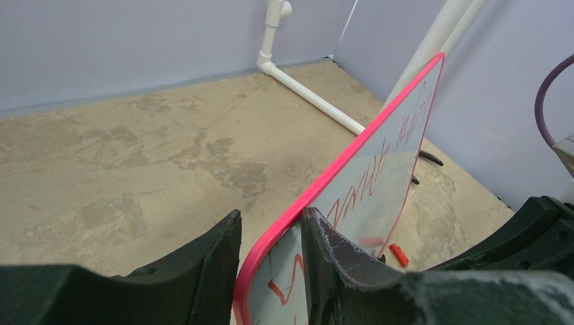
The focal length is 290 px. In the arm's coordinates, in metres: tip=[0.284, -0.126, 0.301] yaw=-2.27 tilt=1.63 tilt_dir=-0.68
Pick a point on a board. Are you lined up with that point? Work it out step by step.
Board: at (357, 193)
Spot straight below the gripper: (275, 212)
Offset right in the image ≈ 0.075 m
Offset up in the image ≈ 0.062 m
Image right, in the arm's axes = (cos(yaw), sin(yaw)) = (cos(-2.27), sin(-2.27)) = (-0.644, -0.765)
Image up, in the arm's axes = (-sin(yaw), cos(yaw)) = (0.765, -0.644)
Move = offset right * image right + offset up * image up = 0.075 * (-0.644, -0.765) + 0.062 * (0.765, -0.644) = (-0.001, -0.097) m
Target = tip + move = (0.284, -0.126) + (-0.001, -0.097) = (0.283, -0.223) m
Length of the move = sqrt((-0.001)^2 + (-0.097)^2) = 0.097 m
Lined up (within 0.02 m)? 0.097 >= 0.02, so no
